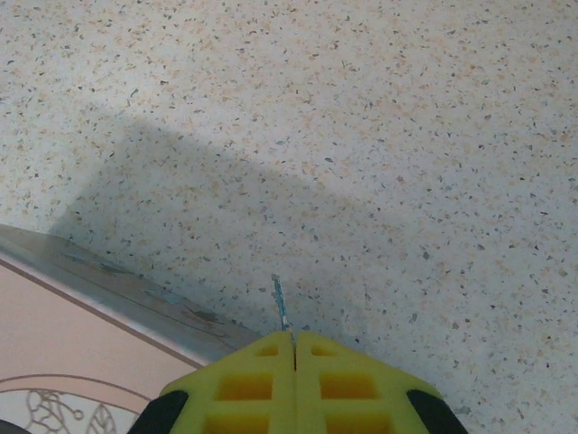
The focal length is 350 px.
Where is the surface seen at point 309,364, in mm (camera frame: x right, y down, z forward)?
(4, 30, 74)

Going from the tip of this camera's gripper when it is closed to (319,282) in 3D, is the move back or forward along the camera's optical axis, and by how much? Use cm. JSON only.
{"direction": "forward", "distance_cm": 8.8}

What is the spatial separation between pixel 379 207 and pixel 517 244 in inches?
2.84

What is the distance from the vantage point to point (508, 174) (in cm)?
18.7

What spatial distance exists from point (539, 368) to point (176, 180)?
0.679 ft

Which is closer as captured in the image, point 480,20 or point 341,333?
point 341,333

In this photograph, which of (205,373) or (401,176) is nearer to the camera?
(205,373)

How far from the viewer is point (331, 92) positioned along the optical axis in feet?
0.667

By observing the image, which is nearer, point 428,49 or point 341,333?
point 341,333

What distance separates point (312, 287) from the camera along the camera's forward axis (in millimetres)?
181

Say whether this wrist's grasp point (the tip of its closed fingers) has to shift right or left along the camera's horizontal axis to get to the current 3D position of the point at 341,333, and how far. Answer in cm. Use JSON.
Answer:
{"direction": "right", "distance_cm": 2.4}

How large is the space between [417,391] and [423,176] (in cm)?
14.6

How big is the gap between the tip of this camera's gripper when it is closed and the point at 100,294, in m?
0.065

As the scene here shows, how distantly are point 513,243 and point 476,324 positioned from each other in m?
0.046

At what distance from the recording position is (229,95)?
0.207 metres

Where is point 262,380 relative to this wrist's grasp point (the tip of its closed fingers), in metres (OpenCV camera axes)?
(-0.007, -0.002, -0.021)

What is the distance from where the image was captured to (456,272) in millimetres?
178

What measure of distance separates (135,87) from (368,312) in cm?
18.6

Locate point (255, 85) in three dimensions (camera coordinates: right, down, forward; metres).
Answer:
(-0.021, -0.079, 0.207)

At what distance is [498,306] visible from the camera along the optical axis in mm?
173

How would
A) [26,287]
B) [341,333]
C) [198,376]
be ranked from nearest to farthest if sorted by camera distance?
[198,376] → [26,287] → [341,333]

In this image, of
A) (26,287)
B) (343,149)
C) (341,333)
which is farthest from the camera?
(343,149)

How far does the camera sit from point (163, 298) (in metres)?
0.152

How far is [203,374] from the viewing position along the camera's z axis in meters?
0.070

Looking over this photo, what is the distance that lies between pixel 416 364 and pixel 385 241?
0.061 metres

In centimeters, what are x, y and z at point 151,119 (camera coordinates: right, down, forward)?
(-8.2, -5.9, 20.7)

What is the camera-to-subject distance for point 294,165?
195 millimetres
